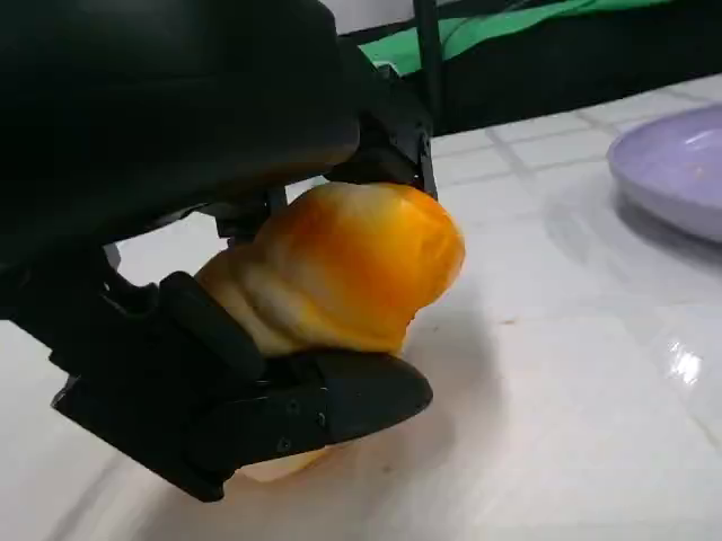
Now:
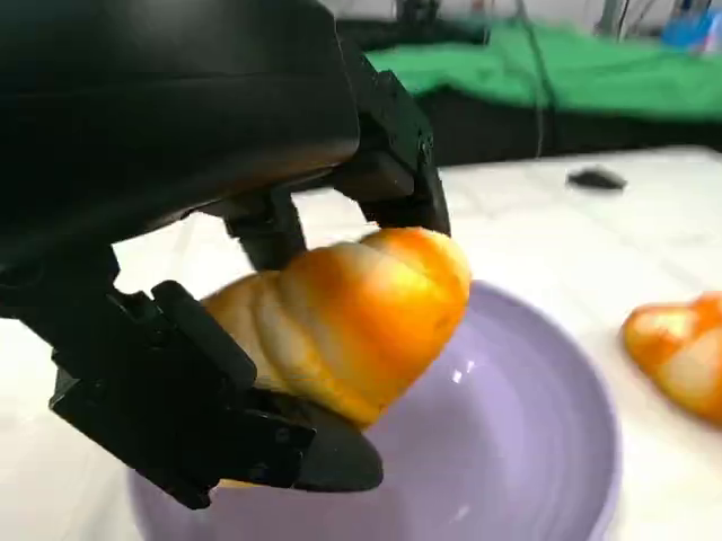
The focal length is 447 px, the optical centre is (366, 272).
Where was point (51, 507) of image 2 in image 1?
[562, 266]
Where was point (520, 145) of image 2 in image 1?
out of view
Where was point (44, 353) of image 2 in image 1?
[453, 205]
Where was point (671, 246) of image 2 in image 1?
out of view
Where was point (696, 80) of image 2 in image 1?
out of view
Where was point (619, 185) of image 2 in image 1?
out of view
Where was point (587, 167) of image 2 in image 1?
out of view
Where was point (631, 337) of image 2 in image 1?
out of view
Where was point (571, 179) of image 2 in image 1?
out of view
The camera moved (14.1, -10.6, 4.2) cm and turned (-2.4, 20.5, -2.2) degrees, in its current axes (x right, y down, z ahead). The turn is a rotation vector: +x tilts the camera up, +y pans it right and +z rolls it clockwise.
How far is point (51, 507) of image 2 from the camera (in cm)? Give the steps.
In image 1: (562, 266)
Lens distortion: small
Without the rotation = (562, 266) rotated by (2.4, -20.5, 2.2) degrees = (391, 252)
Parallax in x = 391 - 51 = 340 px
Pixels from centre = 391 - 366 = 25 px
Depth = (focal length * move right - pixels from centre * move ahead) / parallax = (447 * 14.1 - 25 * 4.2) / 340 = (6302.7 - 105) / 340 = 6197.7 / 340 = 18.2 cm
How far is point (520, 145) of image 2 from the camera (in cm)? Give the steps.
In image 1: out of view, so can't triangulate
Estimated depth: about 49.9 cm
